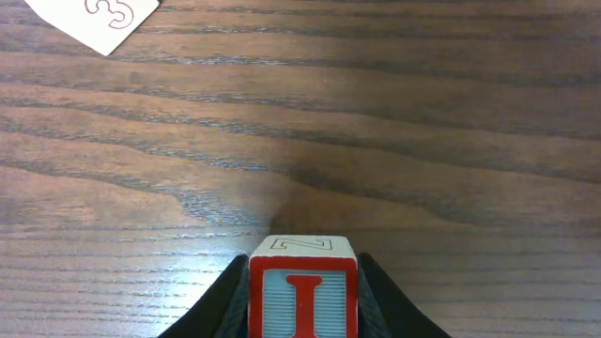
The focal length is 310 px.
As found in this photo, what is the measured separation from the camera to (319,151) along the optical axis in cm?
11.4

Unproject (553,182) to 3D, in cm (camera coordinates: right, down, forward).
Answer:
(9.2, 0.5, 10.8)

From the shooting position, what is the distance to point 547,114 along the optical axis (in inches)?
4.30

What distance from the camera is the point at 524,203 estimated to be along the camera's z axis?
0.108 meters

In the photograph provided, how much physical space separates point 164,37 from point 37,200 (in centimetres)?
8.2

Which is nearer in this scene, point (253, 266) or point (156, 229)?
point (253, 266)

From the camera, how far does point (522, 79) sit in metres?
0.110

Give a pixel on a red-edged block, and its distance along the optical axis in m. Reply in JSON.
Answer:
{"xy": [303, 288], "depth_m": 0.080}

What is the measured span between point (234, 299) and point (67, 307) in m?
0.089

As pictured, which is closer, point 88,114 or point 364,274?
point 364,274

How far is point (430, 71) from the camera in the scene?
0.369 ft

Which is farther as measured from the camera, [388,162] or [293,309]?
[388,162]

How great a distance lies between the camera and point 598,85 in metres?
0.109

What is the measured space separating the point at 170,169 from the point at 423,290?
104mm

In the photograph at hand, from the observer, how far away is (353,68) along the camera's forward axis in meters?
0.114

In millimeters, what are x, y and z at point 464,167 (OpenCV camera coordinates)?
(61, 0, 110)

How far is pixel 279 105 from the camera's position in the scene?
0.377ft

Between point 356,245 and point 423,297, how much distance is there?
3.0 cm
